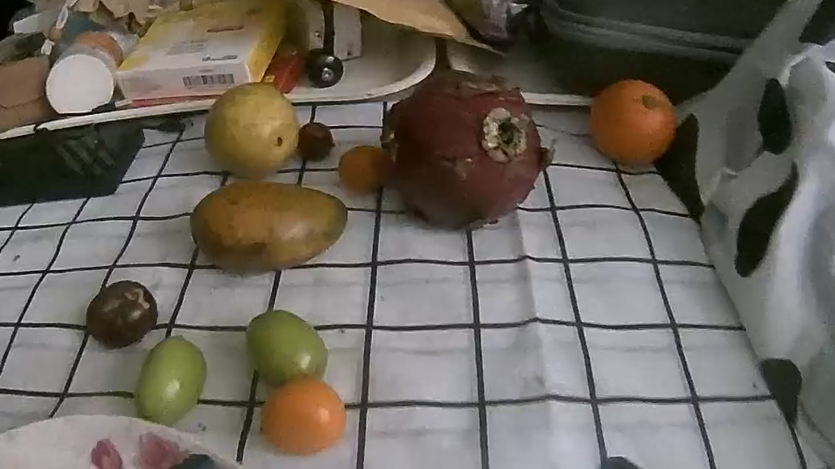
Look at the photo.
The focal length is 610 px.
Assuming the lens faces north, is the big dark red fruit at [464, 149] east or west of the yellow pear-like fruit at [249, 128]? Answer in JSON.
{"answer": "east"}

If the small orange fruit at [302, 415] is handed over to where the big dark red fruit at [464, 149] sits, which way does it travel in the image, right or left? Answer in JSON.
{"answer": "right"}

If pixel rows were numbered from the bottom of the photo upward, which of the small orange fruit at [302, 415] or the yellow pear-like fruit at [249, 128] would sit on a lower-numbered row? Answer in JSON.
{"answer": "the small orange fruit"}

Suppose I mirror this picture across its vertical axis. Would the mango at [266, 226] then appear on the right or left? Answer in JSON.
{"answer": "right"}

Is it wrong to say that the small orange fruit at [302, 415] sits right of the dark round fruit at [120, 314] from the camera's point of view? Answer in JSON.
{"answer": "no"}

